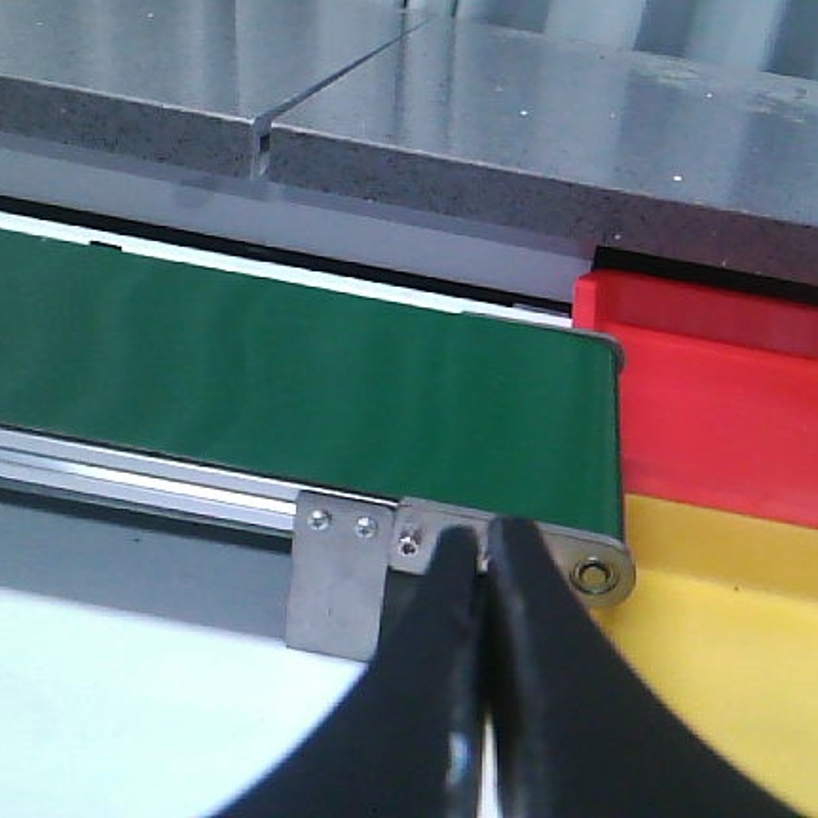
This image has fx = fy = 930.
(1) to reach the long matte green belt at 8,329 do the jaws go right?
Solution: Nope
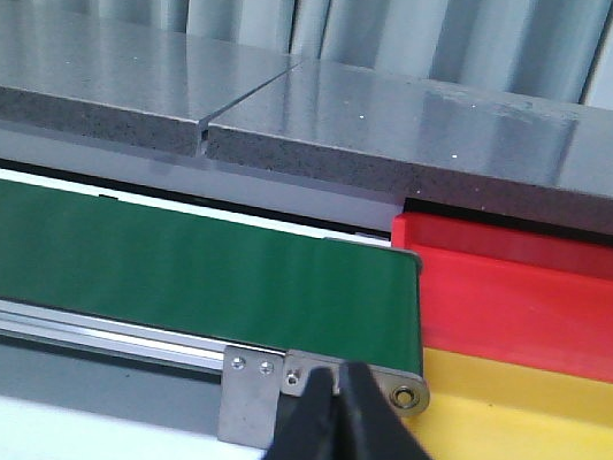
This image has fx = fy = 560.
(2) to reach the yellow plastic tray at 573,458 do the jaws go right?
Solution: Yep
